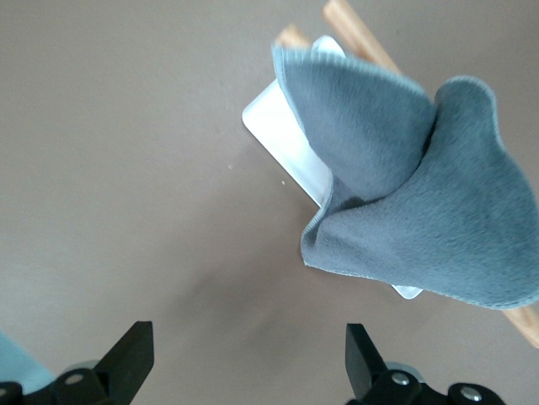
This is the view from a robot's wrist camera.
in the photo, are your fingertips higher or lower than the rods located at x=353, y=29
Lower.

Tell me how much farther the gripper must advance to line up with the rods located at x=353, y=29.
Approximately 1.5 in.

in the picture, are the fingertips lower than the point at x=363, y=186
Yes.

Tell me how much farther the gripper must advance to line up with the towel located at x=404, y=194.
Approximately 0.4 in.

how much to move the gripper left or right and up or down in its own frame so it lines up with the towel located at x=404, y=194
Right: 3.1 in and up: 2.7 in.

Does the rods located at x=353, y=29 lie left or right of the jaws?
Right.

